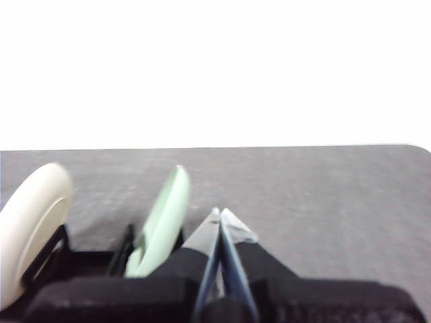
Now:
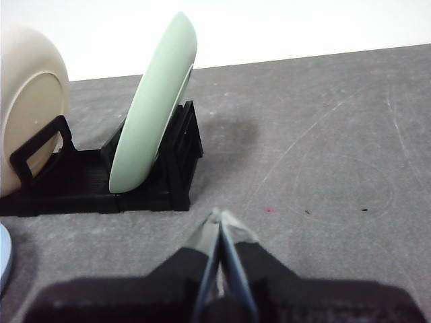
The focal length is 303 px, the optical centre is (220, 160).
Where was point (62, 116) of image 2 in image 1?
[62, 225]
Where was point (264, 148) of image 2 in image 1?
hidden
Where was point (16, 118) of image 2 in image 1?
[32, 246]
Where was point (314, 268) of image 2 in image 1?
out of view
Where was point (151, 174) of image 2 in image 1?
hidden
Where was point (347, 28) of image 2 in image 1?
[311, 127]
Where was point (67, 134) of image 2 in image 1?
[66, 238]
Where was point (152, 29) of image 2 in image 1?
[142, 113]
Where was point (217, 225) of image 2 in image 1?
on the gripper
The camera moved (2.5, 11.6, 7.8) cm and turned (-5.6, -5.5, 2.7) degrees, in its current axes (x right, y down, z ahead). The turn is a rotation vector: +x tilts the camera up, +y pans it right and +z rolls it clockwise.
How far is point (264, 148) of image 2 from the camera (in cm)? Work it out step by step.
In image 1: hidden, so can't triangulate
Depth by eye ≈ 40.5 cm
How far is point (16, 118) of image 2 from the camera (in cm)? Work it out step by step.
In image 1: (32, 246)
Lens distortion: small
Corrected for the turn = (32, 246) rotated by (5.6, 5.5, -2.7) degrees = (77, 219)
Shift in y = 219 − 118 = 101 px
Pixels from centre = 219 − 160 = 59 px
Depth = (focal length × move down − pixels from centre × move ahead) / shift = (303 × 11.6 − 59 × 7.8) / 101 = (3514.8 − 460.2) / 101 = 3054.6 / 101 = 30.2 cm
